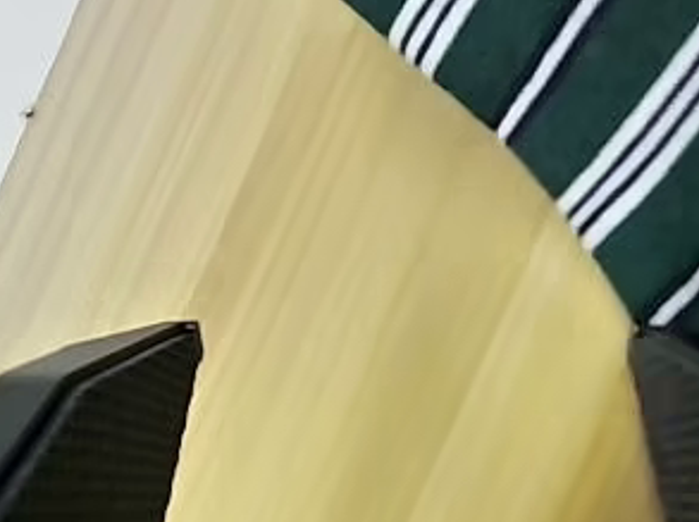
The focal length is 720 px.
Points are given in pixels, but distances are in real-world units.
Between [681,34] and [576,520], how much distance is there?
0.242ft

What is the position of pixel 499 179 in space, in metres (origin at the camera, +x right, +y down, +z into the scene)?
(0.029, -0.016, 0.137)

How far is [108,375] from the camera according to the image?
0.076 meters

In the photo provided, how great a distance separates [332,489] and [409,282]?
0.150 feet

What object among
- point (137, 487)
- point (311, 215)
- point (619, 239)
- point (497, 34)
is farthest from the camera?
point (311, 215)

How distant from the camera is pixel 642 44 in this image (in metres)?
0.111

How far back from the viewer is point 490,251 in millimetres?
134

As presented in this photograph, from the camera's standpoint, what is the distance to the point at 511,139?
13.0 centimetres

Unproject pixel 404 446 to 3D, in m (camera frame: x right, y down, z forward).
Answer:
(0.011, 0.036, 0.136)

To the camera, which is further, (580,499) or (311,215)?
(311,215)

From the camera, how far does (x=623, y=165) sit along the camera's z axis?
10.9 cm

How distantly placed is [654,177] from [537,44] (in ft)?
0.121

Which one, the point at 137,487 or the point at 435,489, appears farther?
the point at 435,489

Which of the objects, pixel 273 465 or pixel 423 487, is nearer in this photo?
pixel 423 487

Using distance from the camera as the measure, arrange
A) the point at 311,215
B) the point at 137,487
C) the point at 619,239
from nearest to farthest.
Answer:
the point at 137,487 → the point at 619,239 → the point at 311,215

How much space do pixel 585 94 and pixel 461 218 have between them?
0.036 meters

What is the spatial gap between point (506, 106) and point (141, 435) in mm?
86

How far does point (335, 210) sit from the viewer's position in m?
0.185

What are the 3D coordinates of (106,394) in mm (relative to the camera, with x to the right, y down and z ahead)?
(-25, 14, 75)

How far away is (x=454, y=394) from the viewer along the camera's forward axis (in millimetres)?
131

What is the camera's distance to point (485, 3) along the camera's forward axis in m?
0.139

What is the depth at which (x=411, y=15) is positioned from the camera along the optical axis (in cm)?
15.6
